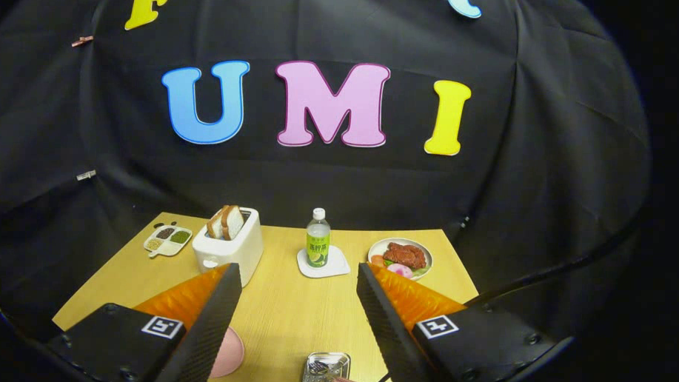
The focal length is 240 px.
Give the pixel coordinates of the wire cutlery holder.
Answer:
[326,371]

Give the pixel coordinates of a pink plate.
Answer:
(228, 352)

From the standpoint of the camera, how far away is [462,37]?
61.5 cm

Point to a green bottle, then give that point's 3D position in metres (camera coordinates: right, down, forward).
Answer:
(318, 238), at (-0.052, 0.139, 0.604)

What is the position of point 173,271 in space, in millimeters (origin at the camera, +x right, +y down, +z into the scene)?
(-470, 284, 553)

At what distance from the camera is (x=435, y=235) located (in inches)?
33.02

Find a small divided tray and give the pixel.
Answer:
[168, 240]

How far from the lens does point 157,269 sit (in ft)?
1.762

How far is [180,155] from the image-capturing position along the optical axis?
0.740 m

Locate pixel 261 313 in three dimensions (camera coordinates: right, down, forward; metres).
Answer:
(-0.171, 0.337, 0.485)

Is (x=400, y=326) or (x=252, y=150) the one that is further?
(x=252, y=150)

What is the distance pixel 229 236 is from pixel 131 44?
92.1 cm

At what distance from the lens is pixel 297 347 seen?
1.328ft

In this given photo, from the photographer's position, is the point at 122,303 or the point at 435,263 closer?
the point at 122,303

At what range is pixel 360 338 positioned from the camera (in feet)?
1.436

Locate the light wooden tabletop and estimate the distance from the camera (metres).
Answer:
(283,314), 0.493 metres

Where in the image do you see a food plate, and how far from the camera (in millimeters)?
(400,257), 667 millimeters

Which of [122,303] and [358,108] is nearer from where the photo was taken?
[122,303]

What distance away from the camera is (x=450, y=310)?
92 millimetres

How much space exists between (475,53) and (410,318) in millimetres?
966

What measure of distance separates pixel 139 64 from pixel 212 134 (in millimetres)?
464

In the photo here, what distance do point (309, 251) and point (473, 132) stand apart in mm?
745

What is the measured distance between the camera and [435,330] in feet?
0.240
